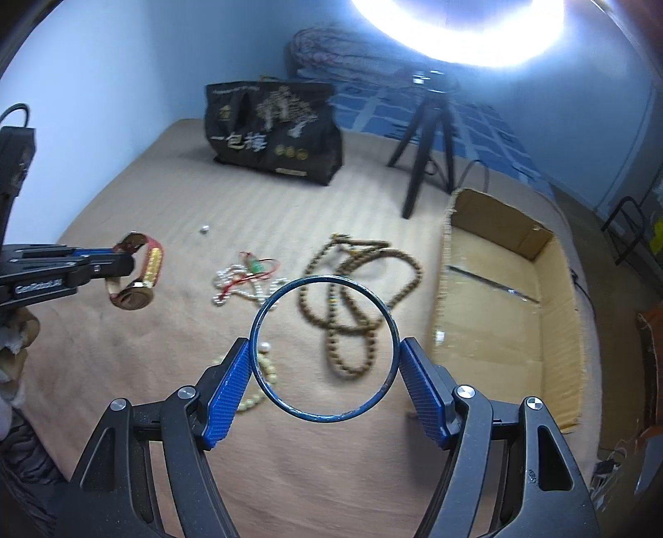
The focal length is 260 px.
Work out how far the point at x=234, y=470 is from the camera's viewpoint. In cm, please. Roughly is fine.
15 centimetres
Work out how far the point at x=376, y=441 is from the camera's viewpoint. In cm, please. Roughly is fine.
17 centimetres
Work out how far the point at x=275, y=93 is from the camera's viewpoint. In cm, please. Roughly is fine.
28 centimetres
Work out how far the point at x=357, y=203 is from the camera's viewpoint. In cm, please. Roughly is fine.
33 centimetres
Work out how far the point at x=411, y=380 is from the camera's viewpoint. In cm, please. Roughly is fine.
9 centimetres
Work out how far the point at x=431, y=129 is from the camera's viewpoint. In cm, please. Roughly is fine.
26 centimetres
